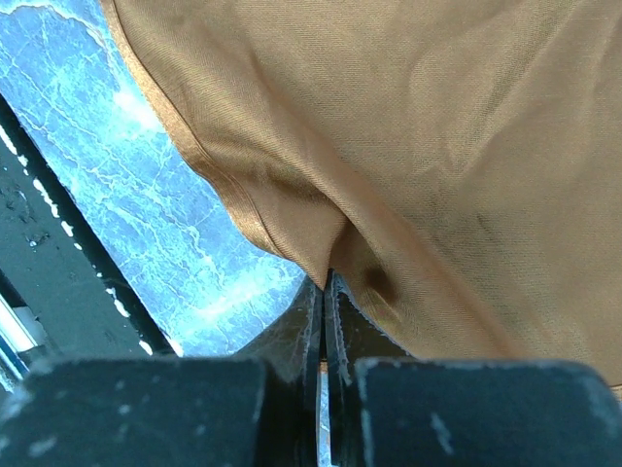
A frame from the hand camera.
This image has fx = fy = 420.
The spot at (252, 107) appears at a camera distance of 15.3 centimetres.
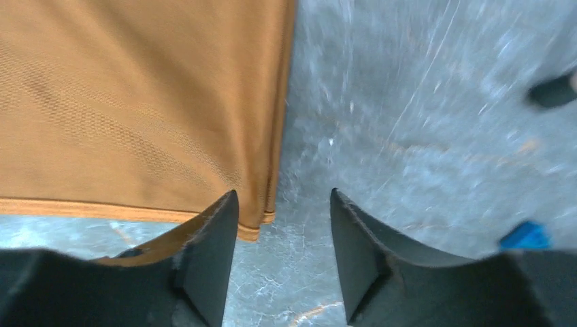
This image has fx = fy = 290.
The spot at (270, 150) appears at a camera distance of 17.4 centimetres.
